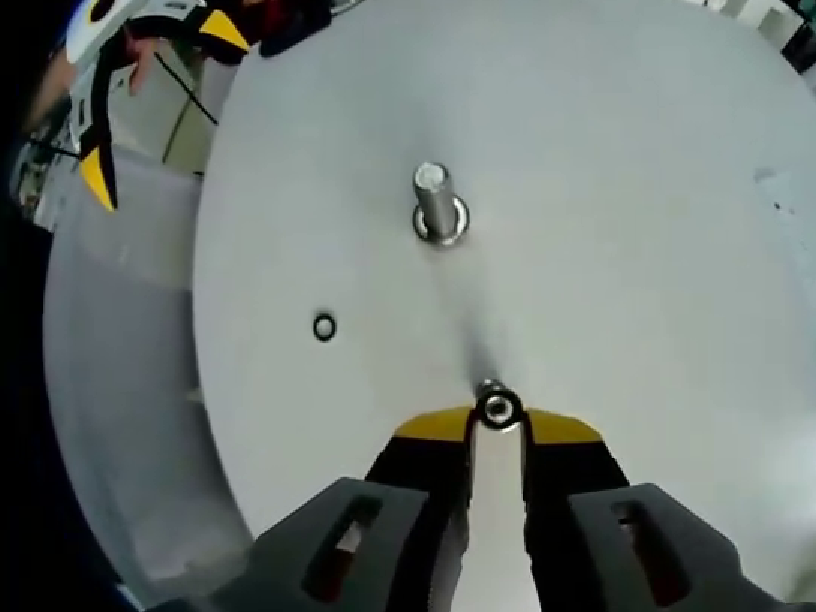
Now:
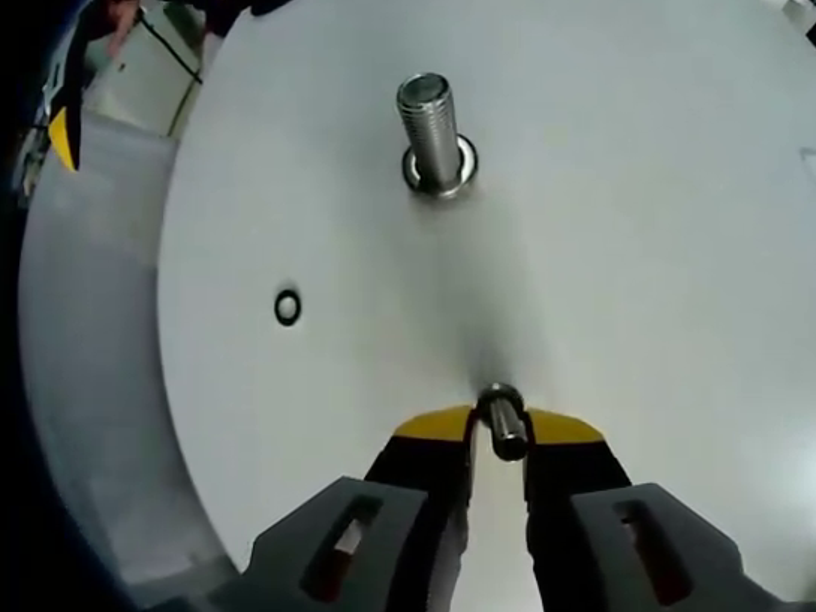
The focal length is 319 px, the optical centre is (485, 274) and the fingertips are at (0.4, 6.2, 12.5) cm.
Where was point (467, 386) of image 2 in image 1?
[468, 390]
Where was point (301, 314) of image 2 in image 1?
[337, 333]
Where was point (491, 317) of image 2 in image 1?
[486, 335]
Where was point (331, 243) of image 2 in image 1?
[357, 277]
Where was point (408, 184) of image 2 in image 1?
[416, 234]
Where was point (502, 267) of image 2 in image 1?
[491, 296]
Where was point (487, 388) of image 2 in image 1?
[485, 390]
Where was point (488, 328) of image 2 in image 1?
[484, 343]
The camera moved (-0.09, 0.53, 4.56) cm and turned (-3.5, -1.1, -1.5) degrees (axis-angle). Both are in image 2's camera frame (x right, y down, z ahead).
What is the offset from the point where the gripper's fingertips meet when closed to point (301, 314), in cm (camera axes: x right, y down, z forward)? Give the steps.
In image 1: (337, 333)
Lens distortion: too large to triangulate
Depth ~ 13.9 cm
Right of the camera ~ -9.2 cm
Down from the camera ~ 2.0 cm
Offset = (right, down, depth) - fingertips = (-9.2, 2.0, 13.9) - (0.4, 6.2, 12.5) = (-9.6, -4.2, 1.4) cm
Between the fingers? no
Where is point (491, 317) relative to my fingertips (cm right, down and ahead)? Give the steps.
In image 1: (486, 335)
Lens distortion: small
Without the rotation = (486, 335) rotated by (3.5, 1.1, 1.5) degrees = (491, 315)
Shift in y = 315 - 317 = -2 px, too small to triangulate
Depth ~ 13.9 cm
Right of the camera = (x - centre x) * depth / focal length = (491 - 485) * 13.9 / 319 = 0.3 cm
Down from the camera = (y - centre y) * depth / focal length = (317 - 274) * 13.9 / 319 = 1.9 cm
Offset = (right, down, depth) - fingertips = (0.3, 1.9, 13.9) - (0.4, 6.2, 12.5) = (-0.1, -4.3, 1.4) cm
Between the fingers? no
